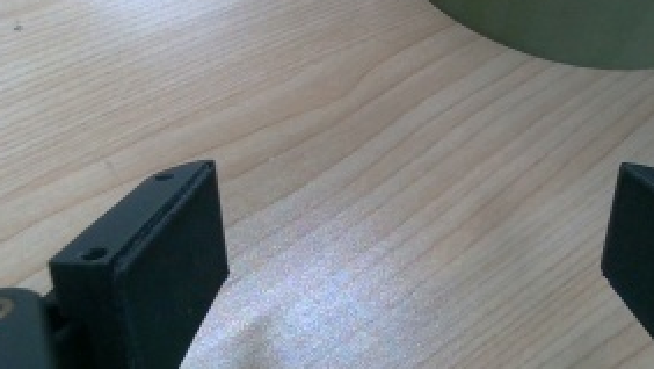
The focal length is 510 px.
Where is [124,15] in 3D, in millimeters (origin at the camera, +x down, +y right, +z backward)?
(-60, -72, -192)

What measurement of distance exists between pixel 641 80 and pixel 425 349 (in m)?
0.134

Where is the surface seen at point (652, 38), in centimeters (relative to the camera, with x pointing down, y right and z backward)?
(-5.2, 11.4, -16.6)

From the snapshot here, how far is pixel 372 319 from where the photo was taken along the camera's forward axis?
0.129 metres

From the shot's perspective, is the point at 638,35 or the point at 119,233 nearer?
the point at 119,233

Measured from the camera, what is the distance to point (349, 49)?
0.184 metres

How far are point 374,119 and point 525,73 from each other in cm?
6.1

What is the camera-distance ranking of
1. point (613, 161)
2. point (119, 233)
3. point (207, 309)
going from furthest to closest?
point (613, 161) → point (207, 309) → point (119, 233)

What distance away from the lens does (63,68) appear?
0.583 feet

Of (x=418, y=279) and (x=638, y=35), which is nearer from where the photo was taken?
(x=418, y=279)

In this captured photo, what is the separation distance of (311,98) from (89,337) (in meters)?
0.114

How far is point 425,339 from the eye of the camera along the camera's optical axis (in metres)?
0.126

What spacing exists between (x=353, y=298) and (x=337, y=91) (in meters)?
0.073

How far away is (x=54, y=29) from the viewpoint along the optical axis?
18.8cm

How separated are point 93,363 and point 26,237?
0.277 ft

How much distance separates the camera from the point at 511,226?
144 millimetres

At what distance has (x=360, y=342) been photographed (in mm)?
126

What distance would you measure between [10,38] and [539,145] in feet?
0.595

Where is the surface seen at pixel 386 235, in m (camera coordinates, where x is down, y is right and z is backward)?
(0.015, 0.017, -0.143)

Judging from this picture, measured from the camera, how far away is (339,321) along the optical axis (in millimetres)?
129

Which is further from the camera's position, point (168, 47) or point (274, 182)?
point (168, 47)

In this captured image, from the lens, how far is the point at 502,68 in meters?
0.179

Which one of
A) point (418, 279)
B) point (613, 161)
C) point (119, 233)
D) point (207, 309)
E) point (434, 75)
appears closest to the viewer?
point (119, 233)
